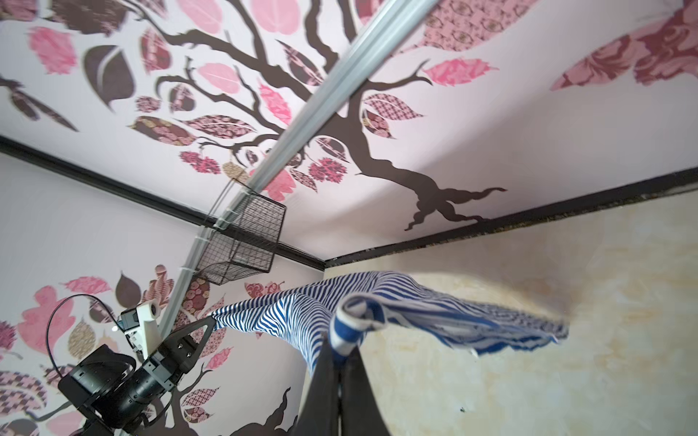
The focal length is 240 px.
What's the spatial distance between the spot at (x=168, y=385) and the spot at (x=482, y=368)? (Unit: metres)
roughly 0.528 metres
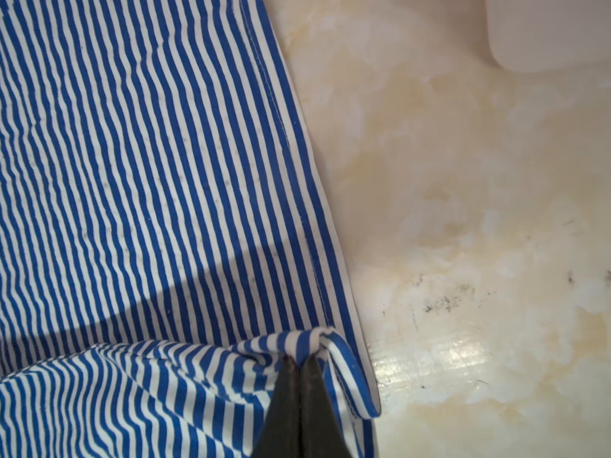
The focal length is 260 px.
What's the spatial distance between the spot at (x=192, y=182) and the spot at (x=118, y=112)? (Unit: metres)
roughly 0.070 metres
